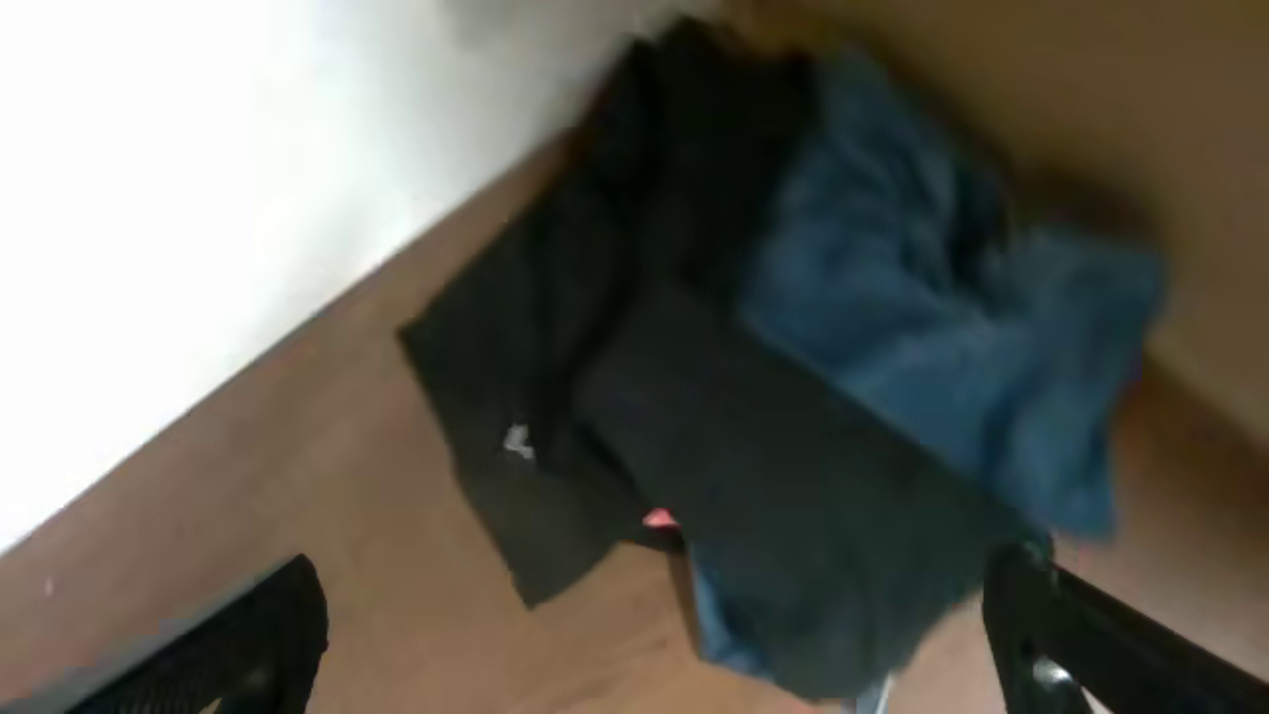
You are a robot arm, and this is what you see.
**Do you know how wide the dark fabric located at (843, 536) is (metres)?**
~0.133 m

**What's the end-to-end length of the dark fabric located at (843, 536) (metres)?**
~0.238 m

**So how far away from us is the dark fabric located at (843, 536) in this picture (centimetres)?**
~35.0 cm

